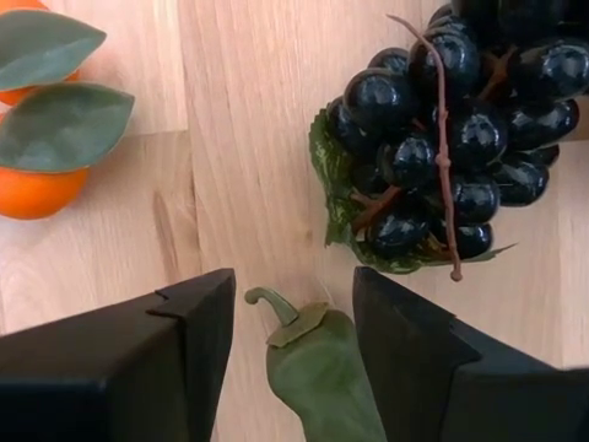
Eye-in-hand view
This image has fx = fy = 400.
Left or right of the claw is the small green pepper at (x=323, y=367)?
right
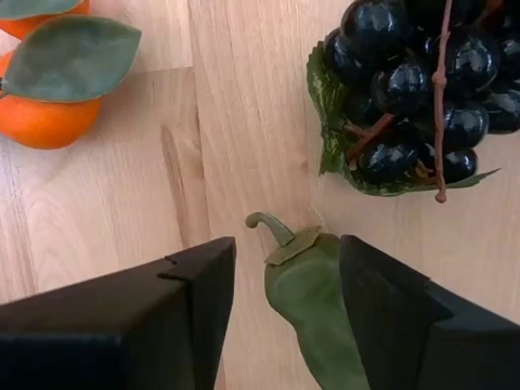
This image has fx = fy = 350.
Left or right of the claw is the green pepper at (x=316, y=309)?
right
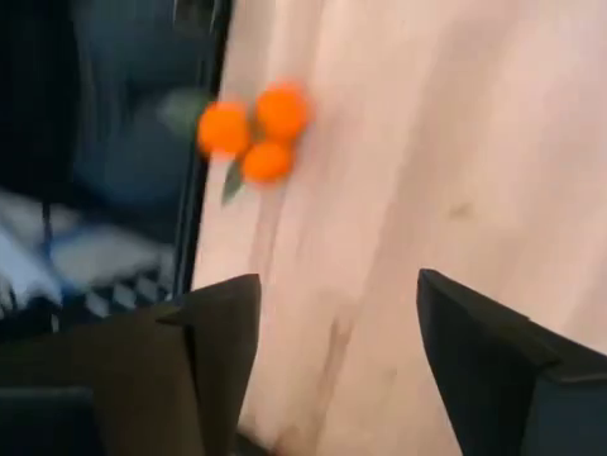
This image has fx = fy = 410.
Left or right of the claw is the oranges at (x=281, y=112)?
left
